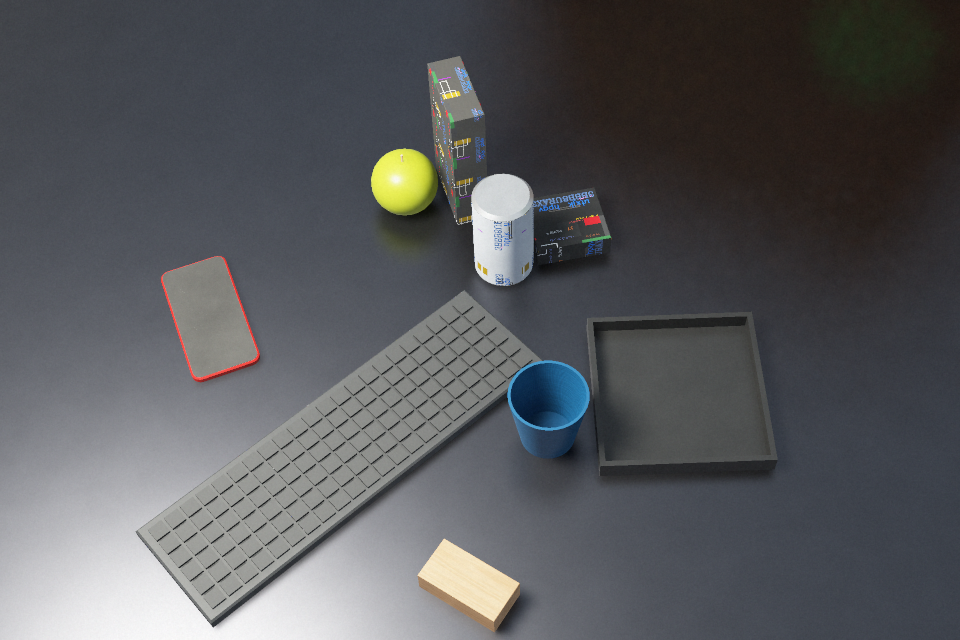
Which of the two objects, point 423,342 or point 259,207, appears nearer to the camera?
point 423,342

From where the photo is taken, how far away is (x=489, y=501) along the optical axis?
1328mm

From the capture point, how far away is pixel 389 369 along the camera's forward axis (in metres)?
1.41

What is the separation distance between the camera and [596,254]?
1.50 m

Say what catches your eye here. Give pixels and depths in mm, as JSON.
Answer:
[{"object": "can", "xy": [503, 229], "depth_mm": 1393}, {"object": "keyboard", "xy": [335, 457], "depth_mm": 1343}]

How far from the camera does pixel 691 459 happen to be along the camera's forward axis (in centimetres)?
132.5

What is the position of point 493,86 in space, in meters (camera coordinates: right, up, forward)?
(0.017, 0.293, 1.659)

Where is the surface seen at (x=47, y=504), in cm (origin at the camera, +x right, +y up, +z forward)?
(-43.9, -18.7, 134.1)

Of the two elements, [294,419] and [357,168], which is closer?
[294,419]

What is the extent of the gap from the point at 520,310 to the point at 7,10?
844mm

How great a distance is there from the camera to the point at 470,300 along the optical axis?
1454 mm

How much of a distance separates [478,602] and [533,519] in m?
0.12

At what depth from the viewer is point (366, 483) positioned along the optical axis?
1.32 metres

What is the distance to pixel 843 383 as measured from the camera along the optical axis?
1.40 m

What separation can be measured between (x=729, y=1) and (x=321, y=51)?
0.54 metres

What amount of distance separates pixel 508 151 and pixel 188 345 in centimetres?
44.9

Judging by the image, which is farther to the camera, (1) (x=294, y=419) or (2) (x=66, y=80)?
(2) (x=66, y=80)

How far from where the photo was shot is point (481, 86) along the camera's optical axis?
5.444 feet
